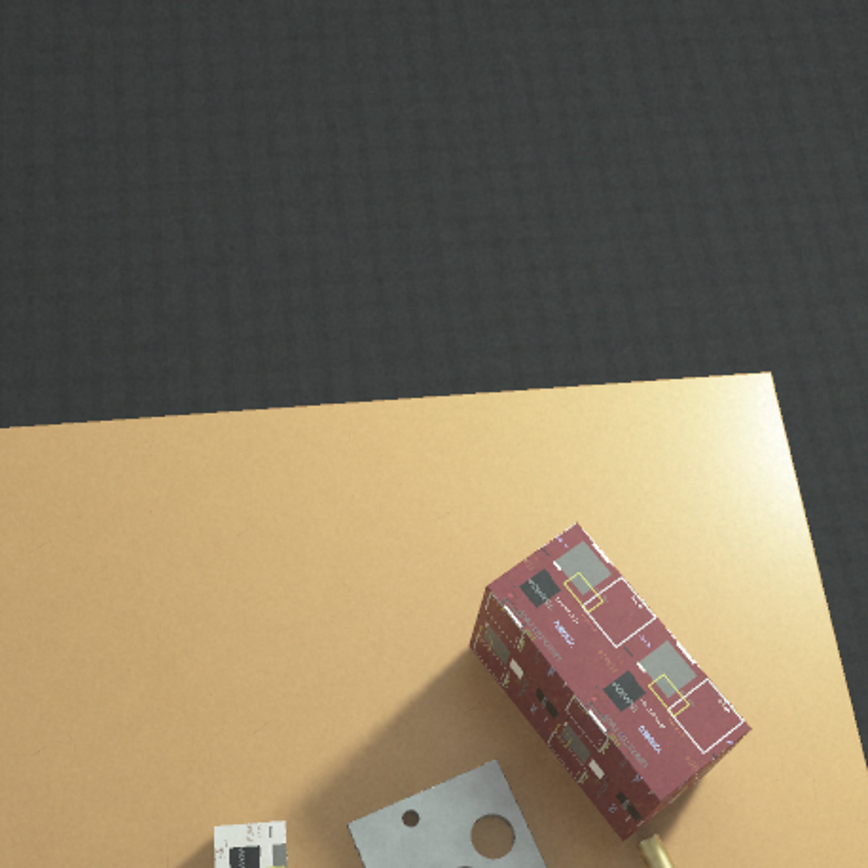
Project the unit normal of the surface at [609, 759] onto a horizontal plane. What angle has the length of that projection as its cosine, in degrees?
approx. 0°

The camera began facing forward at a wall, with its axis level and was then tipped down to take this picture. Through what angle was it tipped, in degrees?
approx. 64°

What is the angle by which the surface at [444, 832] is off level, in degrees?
approx. 0°

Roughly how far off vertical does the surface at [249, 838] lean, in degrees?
approx. 90°

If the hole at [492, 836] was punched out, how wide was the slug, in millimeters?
approx. 32 millimeters

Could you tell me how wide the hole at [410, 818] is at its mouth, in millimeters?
approx. 12 millimeters

